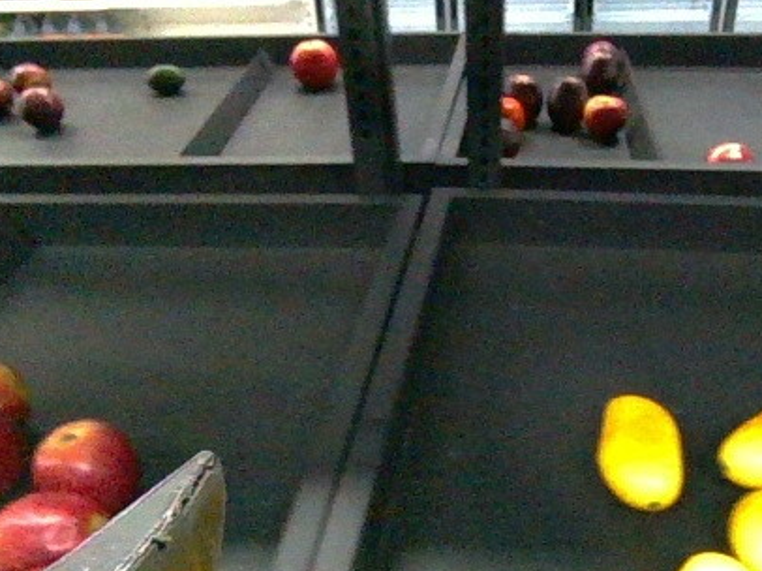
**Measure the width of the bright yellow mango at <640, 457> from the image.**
approximately 6.9 cm

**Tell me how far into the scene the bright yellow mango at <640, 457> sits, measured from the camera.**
approximately 60.5 cm

